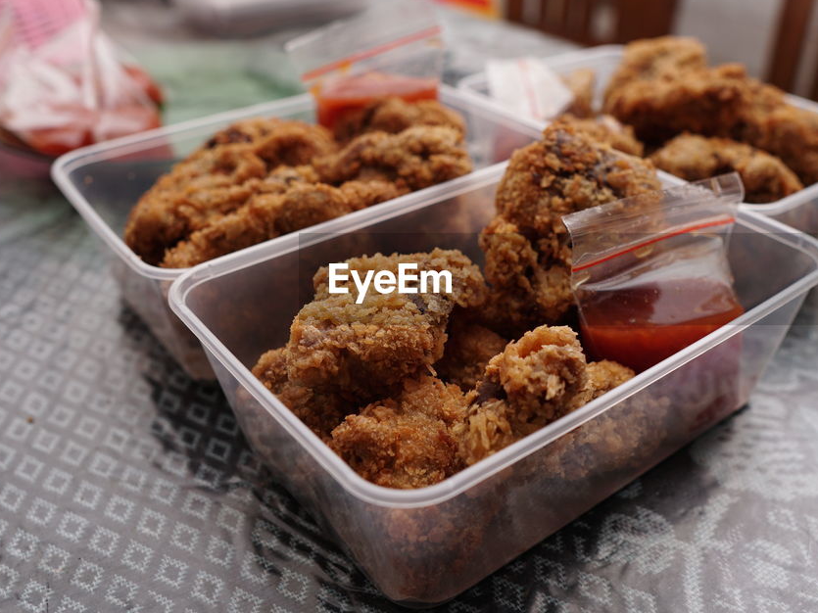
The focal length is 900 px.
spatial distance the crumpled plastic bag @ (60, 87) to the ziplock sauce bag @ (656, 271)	0.297 m
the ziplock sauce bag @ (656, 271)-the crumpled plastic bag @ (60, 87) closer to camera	the ziplock sauce bag
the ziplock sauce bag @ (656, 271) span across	0.057 m
